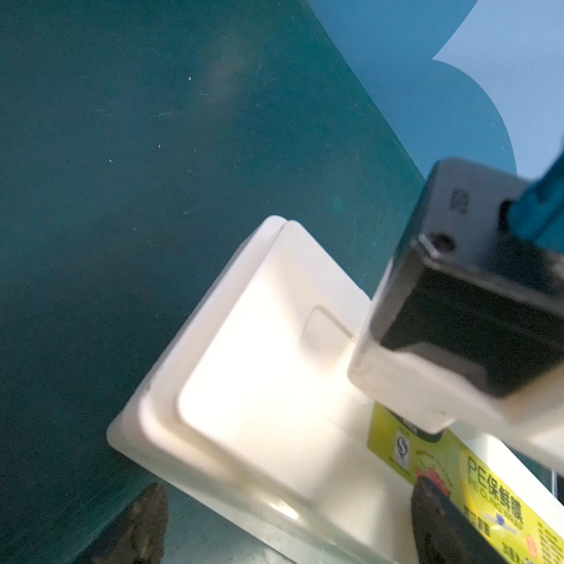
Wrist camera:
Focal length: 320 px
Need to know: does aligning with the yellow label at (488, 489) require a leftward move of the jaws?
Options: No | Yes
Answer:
No
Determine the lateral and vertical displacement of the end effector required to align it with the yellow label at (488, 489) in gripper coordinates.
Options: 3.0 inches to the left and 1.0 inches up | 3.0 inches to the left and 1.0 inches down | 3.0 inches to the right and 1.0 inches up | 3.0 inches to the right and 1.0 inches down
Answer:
3.0 inches to the right and 1.0 inches down
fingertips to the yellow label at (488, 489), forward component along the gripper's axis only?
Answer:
0.6 inches
